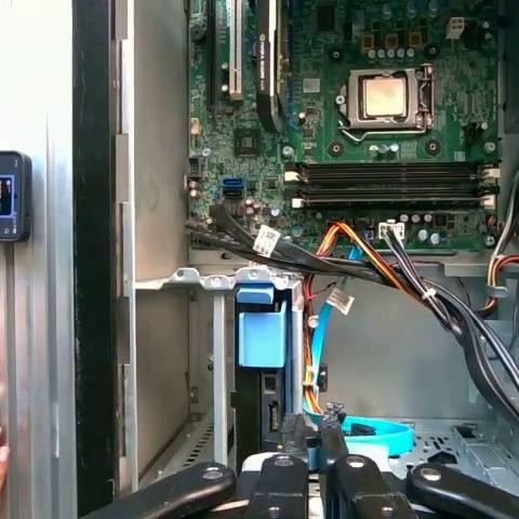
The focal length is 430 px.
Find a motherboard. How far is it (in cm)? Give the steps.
Location: (340, 110)
Opposite edges: (189, 126), (498, 126)
Size in pixels = 498 - 189 = 309 px
True size ≈ 24.3 cm
Distance from the camera = focal length · true size / size in pixels = 430 · 24.3 / 309 = 33.8 cm
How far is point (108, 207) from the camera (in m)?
0.193
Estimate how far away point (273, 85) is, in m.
0.274
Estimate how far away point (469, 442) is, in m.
0.328
